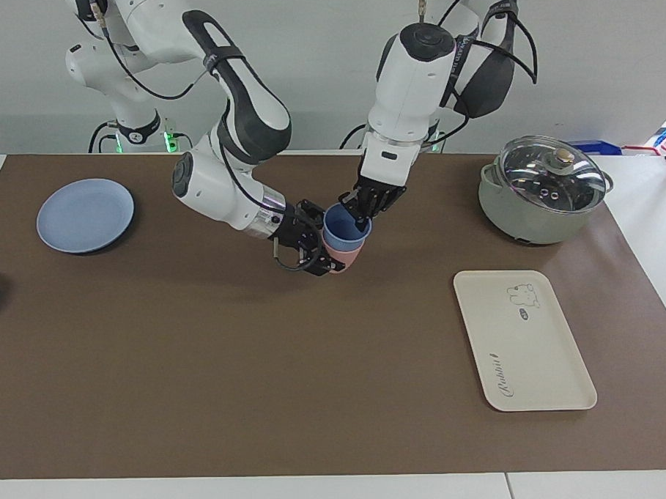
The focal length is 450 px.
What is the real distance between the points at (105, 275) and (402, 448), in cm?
71.1
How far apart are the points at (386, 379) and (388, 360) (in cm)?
4.0
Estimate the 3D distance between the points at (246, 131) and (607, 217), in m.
1.005
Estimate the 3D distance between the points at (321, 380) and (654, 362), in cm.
68.7
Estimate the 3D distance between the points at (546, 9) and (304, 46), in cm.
86.9
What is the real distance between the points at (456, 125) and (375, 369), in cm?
147.7
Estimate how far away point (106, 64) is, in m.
1.080
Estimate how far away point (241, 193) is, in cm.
69.6
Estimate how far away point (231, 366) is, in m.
0.895
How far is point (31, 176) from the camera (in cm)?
117.9
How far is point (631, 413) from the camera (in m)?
0.859
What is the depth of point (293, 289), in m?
0.996
